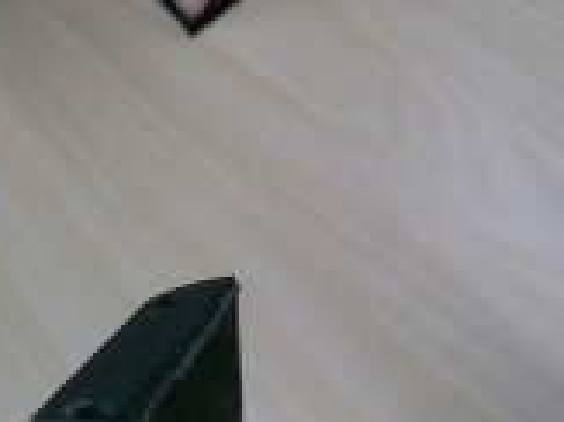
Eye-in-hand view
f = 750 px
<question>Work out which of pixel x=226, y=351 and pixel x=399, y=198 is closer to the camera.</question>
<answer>Pretty sure it's pixel x=226, y=351.</answer>
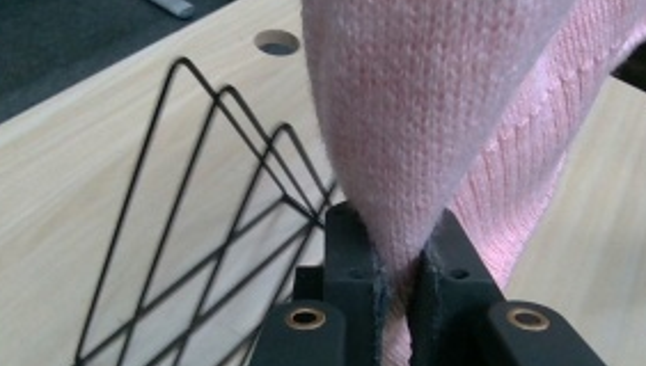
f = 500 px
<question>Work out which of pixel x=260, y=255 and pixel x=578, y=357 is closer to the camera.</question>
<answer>Pretty sure it's pixel x=578, y=357.</answer>
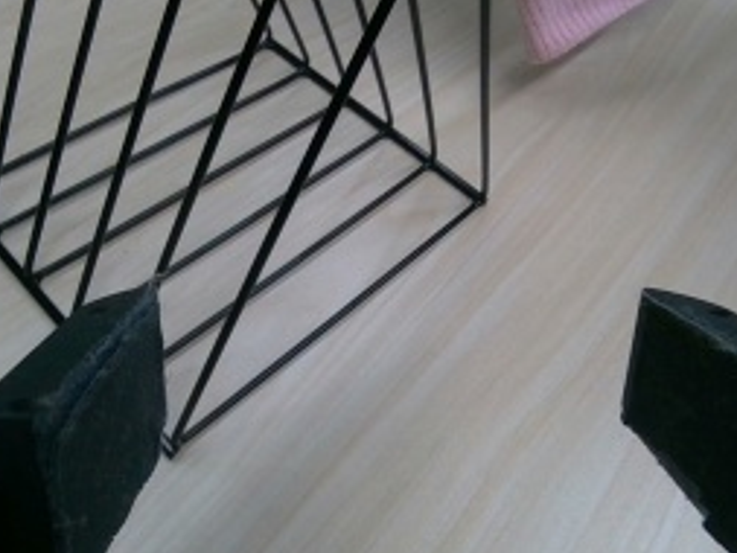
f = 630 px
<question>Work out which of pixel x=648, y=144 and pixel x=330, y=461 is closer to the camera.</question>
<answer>Pretty sure it's pixel x=330, y=461.</answer>
